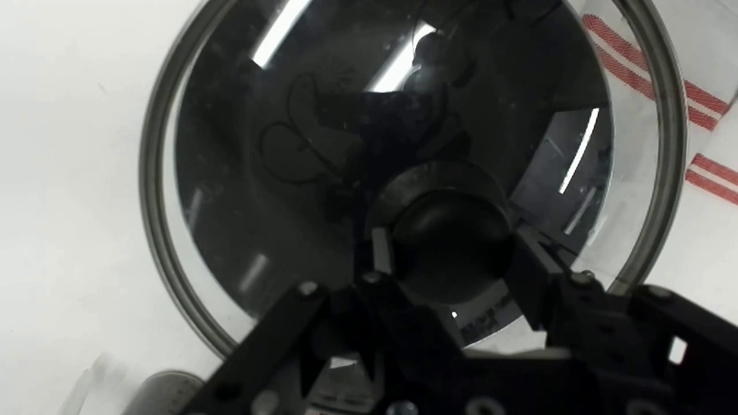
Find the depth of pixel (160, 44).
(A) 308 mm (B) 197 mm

(A)

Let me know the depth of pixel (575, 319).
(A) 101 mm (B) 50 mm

(A)

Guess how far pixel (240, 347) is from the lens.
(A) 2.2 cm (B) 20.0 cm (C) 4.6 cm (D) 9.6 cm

(D)

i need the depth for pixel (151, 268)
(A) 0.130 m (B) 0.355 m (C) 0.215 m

(B)

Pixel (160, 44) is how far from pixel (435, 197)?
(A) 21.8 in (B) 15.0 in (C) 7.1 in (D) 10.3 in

(D)

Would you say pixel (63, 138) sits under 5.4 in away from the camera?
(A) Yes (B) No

(B)

